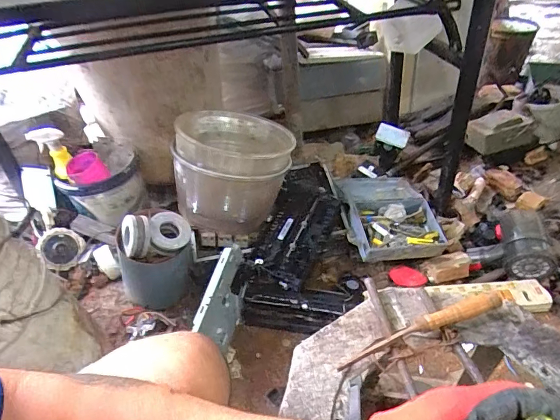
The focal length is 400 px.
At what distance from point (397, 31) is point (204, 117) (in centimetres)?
53.4

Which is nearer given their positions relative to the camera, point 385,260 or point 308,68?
point 385,260

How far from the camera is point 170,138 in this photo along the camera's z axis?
1.13 metres

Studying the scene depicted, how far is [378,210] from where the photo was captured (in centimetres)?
104.0

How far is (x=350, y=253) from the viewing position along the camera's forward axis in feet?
3.53

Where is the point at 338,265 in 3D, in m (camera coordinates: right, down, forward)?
(0.156, 0.146, 1.067)

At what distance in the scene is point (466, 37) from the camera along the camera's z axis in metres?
0.94

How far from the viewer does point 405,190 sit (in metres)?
1.09

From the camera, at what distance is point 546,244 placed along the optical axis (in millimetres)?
902

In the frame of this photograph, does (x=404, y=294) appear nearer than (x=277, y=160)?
Yes

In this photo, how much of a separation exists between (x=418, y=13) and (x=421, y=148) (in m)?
0.55

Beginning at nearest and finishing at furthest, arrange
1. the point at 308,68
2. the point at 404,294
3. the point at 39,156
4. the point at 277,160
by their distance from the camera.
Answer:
the point at 404,294, the point at 277,160, the point at 39,156, the point at 308,68

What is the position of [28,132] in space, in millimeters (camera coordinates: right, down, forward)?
(-629, -194, 1008)

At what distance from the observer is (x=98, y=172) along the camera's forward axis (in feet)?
3.45

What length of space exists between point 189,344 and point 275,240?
2.074ft

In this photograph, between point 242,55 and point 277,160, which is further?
point 242,55

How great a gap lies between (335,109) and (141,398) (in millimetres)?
1349

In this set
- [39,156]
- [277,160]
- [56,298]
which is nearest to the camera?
[56,298]

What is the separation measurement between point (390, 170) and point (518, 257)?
20.50 inches

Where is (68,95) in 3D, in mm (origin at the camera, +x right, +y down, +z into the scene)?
(-584, -317, 1112)

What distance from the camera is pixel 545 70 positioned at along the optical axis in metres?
1.81

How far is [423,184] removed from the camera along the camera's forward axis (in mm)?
1251

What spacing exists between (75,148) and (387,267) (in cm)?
86.6
